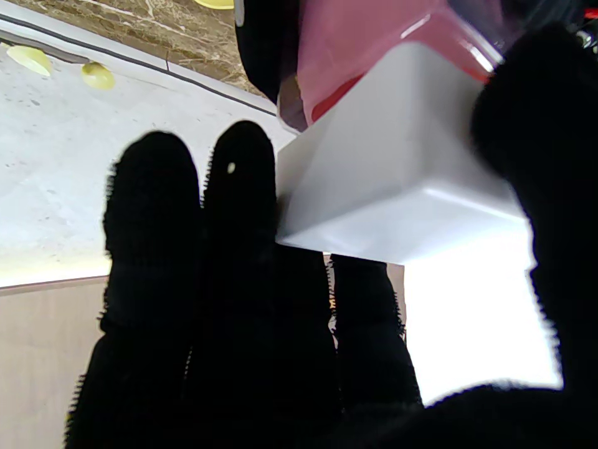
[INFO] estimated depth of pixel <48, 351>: 14.7 inches
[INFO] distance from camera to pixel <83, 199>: 16.3 inches
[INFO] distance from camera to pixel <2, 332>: 13.5 inches
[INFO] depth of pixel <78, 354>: 15.6 inches
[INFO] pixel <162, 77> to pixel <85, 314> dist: 14.8 inches
